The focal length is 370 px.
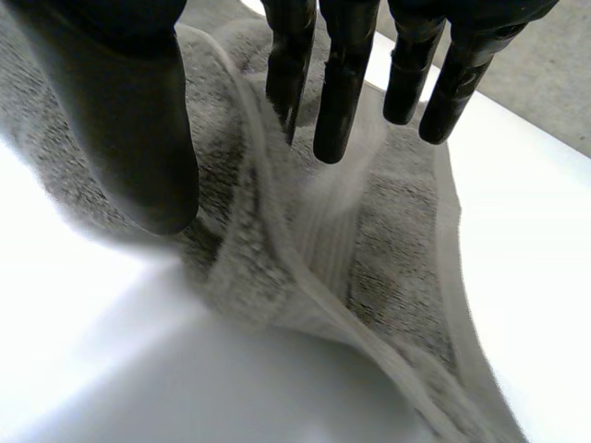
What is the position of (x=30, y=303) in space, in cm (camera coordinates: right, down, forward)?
(-13.0, 4.2, 17.8)

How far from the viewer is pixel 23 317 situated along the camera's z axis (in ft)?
0.571

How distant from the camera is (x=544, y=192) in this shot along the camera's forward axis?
427 mm

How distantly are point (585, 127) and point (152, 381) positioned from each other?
0.668 m

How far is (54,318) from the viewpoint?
17.7 centimetres

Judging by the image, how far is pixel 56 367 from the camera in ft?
0.546

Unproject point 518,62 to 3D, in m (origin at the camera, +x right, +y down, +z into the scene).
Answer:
(0.354, -0.245, 0.564)

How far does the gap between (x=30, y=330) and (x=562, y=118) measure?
698 millimetres

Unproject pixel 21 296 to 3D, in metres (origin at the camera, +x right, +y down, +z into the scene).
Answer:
(-0.134, 0.039, 0.179)

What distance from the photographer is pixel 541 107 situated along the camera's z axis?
0.568 m

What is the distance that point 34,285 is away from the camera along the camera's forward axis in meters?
0.183

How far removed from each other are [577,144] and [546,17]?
19.5cm

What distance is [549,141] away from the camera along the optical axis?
0.535 metres

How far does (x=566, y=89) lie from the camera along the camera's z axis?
542 mm

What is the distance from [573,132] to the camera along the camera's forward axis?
21.89 inches

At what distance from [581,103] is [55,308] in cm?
69.1
